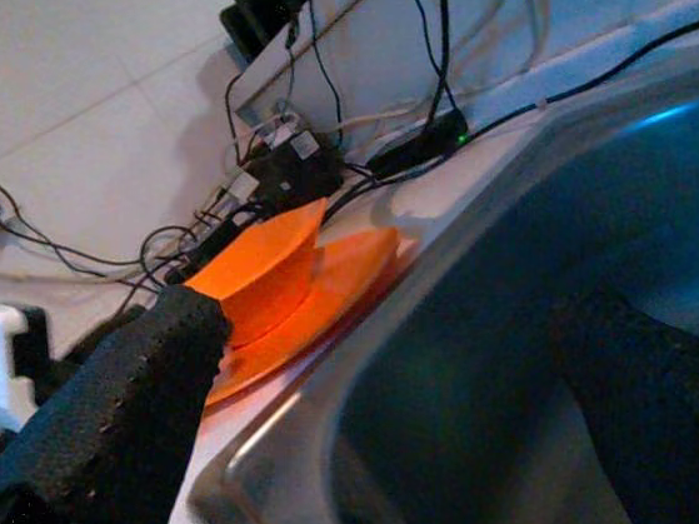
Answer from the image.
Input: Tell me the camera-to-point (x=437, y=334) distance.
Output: around 0.332 m
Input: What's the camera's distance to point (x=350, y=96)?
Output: around 0.714 m
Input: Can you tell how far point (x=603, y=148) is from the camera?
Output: around 0.367 m
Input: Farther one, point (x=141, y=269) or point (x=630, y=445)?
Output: point (x=141, y=269)
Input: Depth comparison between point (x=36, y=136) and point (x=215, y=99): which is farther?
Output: point (x=215, y=99)
